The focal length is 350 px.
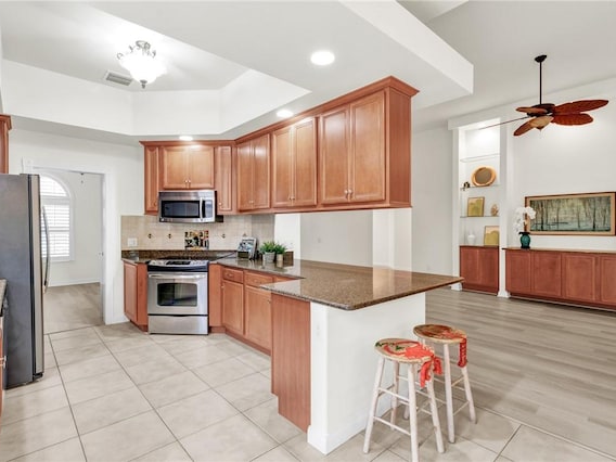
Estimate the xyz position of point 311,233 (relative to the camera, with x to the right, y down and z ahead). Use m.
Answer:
(0.08, 0.06, 7.66)

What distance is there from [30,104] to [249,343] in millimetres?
3245

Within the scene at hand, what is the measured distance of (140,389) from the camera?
8.80 feet

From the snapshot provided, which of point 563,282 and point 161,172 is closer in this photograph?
point 161,172

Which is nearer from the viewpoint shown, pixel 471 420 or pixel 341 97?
pixel 471 420

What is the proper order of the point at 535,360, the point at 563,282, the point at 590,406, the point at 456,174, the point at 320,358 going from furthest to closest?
the point at 456,174
the point at 563,282
the point at 535,360
the point at 590,406
the point at 320,358

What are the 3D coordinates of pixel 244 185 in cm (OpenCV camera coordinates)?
(-78, -55, 423)

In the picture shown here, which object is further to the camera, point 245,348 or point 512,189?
point 512,189

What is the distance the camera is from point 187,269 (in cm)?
396

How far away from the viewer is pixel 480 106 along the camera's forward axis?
5.88 metres

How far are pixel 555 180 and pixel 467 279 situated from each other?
2128mm

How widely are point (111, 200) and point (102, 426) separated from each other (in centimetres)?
312

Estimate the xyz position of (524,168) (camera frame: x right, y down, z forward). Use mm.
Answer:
(3687, -1066, 6057)

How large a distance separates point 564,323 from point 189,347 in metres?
4.60

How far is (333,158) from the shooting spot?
3097 mm

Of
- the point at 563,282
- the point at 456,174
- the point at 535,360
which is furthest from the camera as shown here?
the point at 456,174

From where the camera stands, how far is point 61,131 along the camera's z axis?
3820mm

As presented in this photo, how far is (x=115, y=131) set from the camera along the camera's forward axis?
3857 millimetres

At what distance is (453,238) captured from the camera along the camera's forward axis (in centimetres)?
654

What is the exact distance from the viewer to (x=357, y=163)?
290 centimetres

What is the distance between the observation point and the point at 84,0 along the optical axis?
5.22 feet

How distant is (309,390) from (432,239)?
565cm

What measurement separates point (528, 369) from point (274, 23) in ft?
11.1
